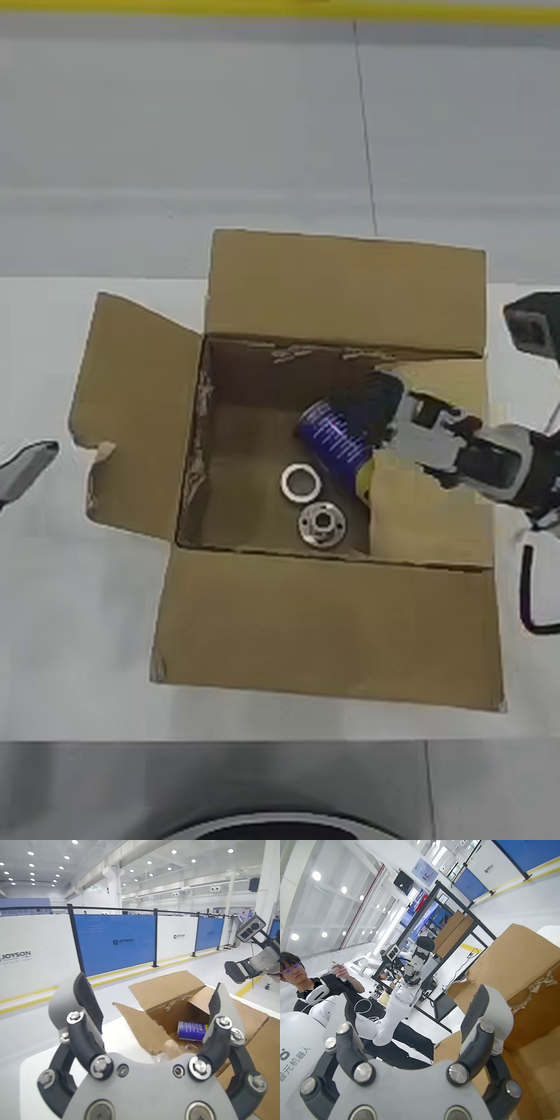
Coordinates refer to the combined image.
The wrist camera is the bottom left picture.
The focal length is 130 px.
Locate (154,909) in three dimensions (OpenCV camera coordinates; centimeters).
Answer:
(28.1, -133.1, 246.3)

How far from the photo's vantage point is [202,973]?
2.614m

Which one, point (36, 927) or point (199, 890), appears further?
point (199, 890)

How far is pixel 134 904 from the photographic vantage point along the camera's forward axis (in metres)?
6.816

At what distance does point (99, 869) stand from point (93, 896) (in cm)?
130.0

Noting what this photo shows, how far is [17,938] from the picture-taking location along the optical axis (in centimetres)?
157.1

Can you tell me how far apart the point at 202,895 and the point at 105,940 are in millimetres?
7307

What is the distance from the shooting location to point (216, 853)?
5.976m

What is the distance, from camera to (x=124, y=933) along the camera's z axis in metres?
2.312

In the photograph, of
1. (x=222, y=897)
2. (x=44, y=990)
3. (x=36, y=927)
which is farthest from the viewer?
(x=222, y=897)

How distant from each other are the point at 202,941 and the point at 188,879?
5.720m

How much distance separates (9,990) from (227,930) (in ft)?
18.797

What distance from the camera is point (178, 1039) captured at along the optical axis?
497 millimetres

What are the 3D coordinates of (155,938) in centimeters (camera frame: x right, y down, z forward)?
(32.0, -85.1, 269.9)

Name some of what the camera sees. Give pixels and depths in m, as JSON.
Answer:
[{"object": "box", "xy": [275, 1041], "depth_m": 0.269}, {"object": "can", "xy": [192, 1030], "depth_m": 0.457}]

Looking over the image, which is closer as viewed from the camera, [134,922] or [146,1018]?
[146,1018]

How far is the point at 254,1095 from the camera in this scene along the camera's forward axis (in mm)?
58

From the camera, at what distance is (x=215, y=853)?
5.990 metres
